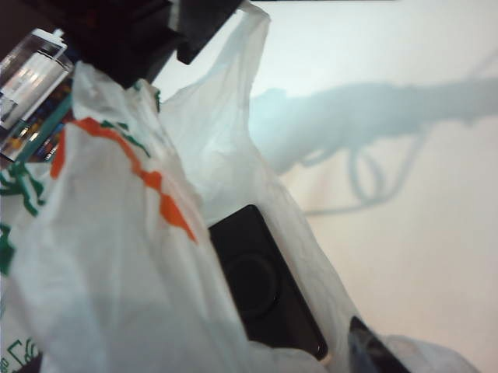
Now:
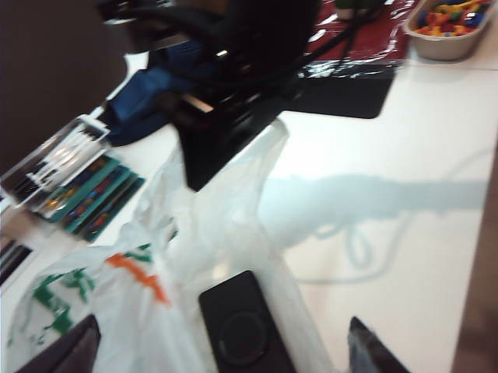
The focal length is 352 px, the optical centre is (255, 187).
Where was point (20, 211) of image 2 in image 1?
out of view
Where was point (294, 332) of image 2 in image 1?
[310, 275]
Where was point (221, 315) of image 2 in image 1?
[221, 260]
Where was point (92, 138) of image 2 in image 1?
[51, 58]
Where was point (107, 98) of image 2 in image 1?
hidden
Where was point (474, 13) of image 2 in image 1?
out of view
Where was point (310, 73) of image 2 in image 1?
out of view
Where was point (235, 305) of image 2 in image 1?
[237, 246]
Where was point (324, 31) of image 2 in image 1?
out of view
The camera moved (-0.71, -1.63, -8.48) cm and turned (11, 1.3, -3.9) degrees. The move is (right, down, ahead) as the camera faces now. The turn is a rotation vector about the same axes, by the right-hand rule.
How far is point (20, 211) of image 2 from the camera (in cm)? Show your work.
Match in image 1: out of view, so can't triangulate
Depth ≈ 61.3 cm
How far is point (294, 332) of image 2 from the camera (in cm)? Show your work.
Match in image 1: (310, 275)
Lens distortion: small
Without the rotation = (310, 275) rotated by (-11, -1.3, 3.9) degrees = (297, 355)
Shift in y = 355 - 332 = 23 px
Pixels from centre = 355 - 187 = 168 px
Depth = (focal length × move down - pixels from centre × move ahead) / shift = (352 × (-1.63) - 168 × (-8.48)) / 23 = (-573.76 - (-1424.64)) / 23 = 850.88 / 23 = 37.0 cm
